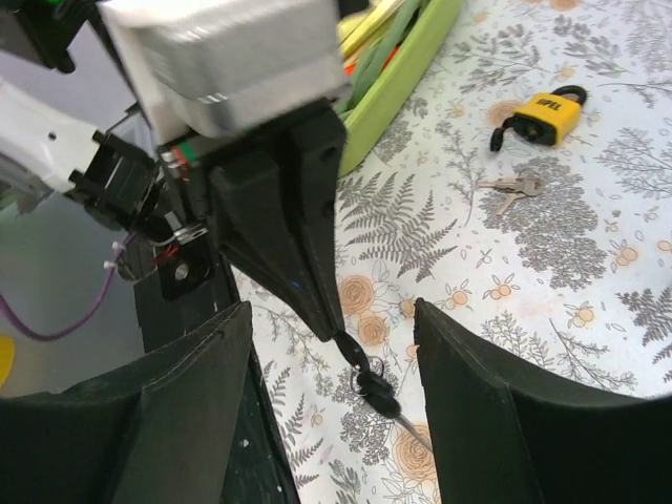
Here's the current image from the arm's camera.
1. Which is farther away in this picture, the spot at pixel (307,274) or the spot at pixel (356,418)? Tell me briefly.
It's the spot at pixel (356,418).
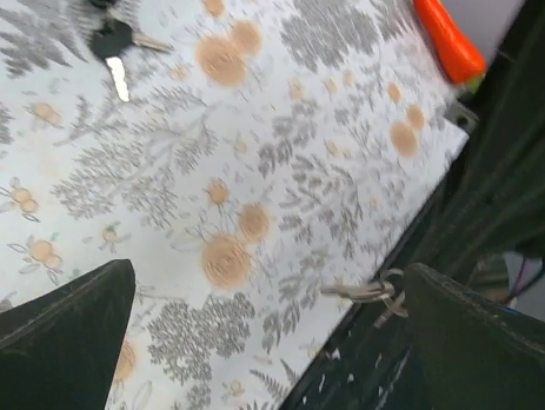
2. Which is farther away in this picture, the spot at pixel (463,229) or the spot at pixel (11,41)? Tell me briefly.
It's the spot at pixel (11,41).
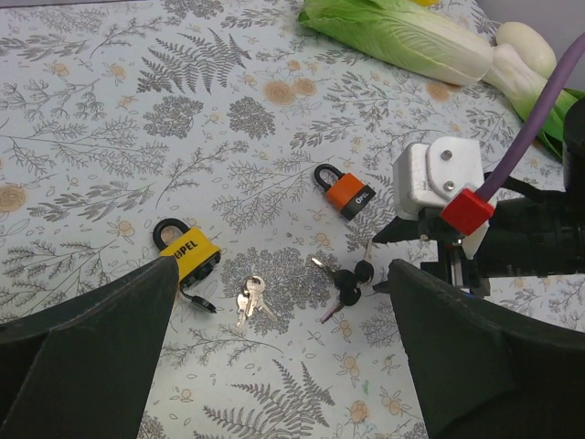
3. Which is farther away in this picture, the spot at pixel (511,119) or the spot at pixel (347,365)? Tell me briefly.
It's the spot at pixel (511,119).
